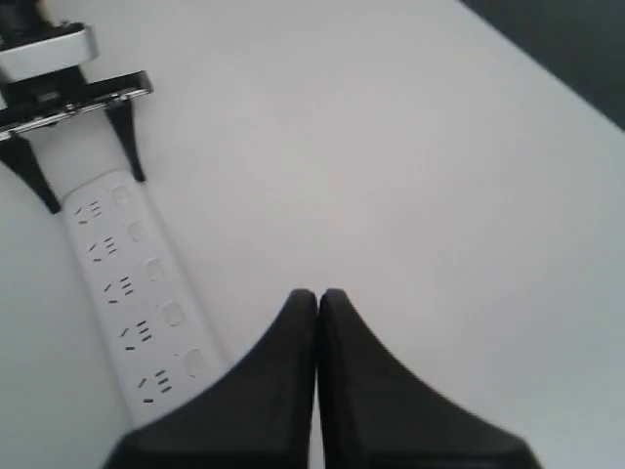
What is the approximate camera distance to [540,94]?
451 mm

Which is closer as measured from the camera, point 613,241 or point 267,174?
point 613,241

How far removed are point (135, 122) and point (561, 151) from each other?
1.335 ft

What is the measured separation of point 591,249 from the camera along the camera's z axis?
379 mm

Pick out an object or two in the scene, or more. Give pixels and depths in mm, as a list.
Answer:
- power strip [112, 283]: 392 mm

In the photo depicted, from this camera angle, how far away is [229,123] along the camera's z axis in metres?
0.483

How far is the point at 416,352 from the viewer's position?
0.362 meters

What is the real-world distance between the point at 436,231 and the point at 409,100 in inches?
5.53

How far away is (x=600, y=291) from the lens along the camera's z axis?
364 mm

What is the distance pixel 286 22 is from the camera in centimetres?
53.6

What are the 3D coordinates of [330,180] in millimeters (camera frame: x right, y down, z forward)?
(18, -29, 439)

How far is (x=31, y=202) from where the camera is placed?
0.468 metres

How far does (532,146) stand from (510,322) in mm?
162

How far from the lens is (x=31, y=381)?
390mm

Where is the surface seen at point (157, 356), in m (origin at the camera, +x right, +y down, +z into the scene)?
(-0.116, 0.108, 0.366)

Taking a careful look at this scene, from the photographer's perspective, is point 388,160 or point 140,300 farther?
point 388,160

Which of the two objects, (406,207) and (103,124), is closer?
(406,207)

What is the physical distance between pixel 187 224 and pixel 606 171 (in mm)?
365
